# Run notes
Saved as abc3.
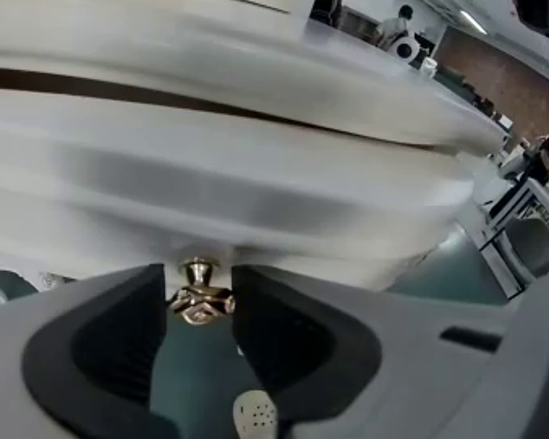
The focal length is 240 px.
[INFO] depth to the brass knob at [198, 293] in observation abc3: 10.4 centimetres.
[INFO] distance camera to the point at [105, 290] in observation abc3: 6.8 centimetres.
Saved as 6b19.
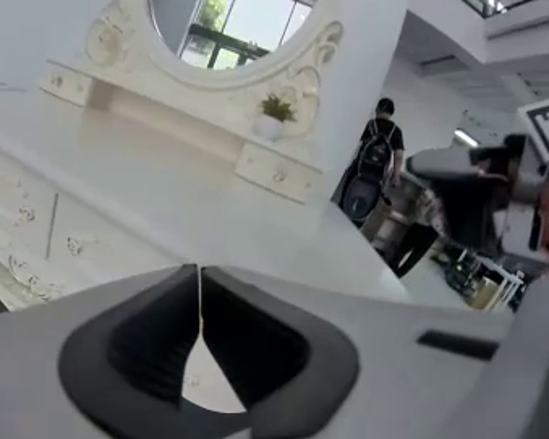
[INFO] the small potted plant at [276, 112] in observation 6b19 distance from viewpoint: 49.4 centimetres.
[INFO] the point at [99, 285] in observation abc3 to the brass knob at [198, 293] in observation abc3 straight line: 4.3 centimetres.
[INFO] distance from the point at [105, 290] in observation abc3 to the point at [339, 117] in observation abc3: 11.3 centimetres.
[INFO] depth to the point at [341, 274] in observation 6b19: 33.5 centimetres.
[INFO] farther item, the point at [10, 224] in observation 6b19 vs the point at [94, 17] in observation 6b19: The point at [94, 17] in observation 6b19.
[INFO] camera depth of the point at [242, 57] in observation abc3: 7.4 centimetres.
